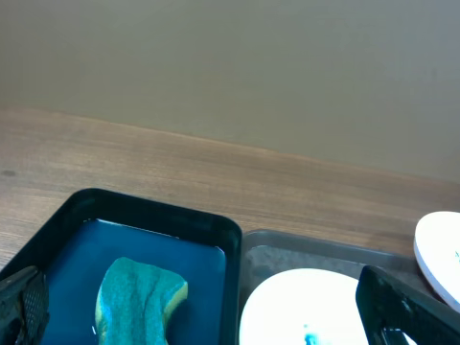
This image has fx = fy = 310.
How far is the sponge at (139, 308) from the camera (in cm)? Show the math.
Physical size ~ 6.0 cm
Edges: (97, 296), (169, 317)
Size in pixels = sqrt((169 - 97)**2 + (317 - 296)**2) = 75 px
Distance from the camera = focal length * physical size / size in pixels = 310 * 6.0 / 75 = 24.8 cm
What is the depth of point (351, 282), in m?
0.304
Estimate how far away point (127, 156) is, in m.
0.501
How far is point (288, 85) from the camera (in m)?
0.551
